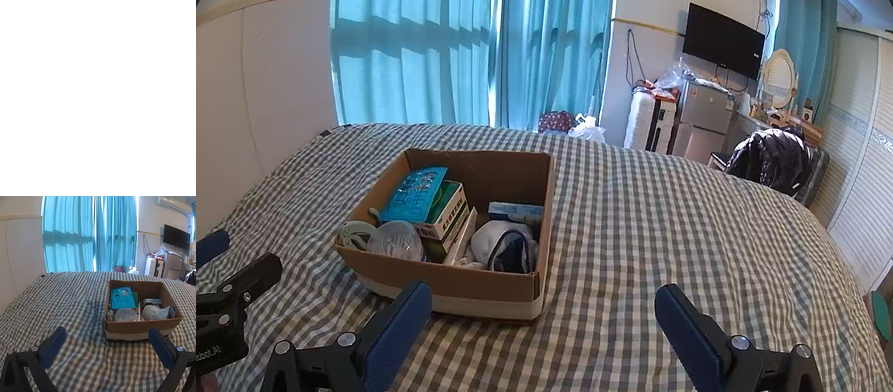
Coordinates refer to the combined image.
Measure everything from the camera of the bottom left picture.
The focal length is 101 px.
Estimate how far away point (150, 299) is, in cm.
35.2
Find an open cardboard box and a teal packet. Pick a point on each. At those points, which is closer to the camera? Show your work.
Open cardboard box: at (142, 328), depth: about 22.9 cm
Teal packet: at (122, 298), depth: about 31.2 cm
Depths: 22.9 < 31.2
Answer: open cardboard box
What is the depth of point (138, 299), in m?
0.40
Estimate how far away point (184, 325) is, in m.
0.31
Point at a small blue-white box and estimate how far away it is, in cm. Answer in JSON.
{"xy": [152, 301], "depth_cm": 34.8}
